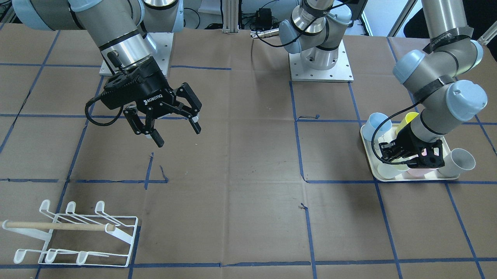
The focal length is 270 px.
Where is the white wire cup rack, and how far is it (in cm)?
(98, 238), 74.7 cm
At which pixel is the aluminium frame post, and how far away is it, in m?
(230, 7), 1.088 m
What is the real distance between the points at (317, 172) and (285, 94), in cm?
33.3
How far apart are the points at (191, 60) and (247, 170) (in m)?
0.532
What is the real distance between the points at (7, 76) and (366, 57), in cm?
143.1
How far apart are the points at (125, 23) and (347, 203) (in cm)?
74.9
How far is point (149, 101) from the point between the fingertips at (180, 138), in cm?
9.9
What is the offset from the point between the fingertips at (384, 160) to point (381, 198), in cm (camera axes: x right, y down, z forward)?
-0.2, 12.2, 1.3
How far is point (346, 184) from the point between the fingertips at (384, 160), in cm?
13.7
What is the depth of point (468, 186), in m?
0.888
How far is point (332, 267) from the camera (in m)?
0.744
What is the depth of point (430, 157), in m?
0.654
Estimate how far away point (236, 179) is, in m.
0.860
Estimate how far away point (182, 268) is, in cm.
72.4
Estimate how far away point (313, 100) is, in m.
1.034
